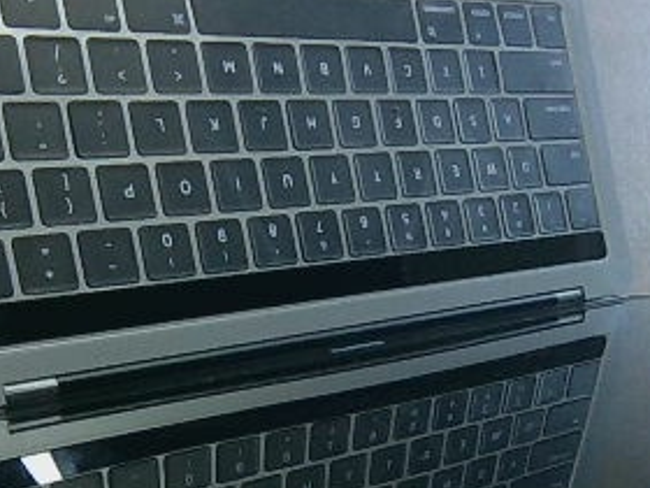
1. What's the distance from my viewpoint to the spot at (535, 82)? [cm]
Around 44.0 centimeters.
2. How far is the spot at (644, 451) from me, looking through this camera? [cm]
Around 23.5 centimeters.
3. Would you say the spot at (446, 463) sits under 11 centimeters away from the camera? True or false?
False.
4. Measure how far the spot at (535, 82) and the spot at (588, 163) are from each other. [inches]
Around 1.6 inches.
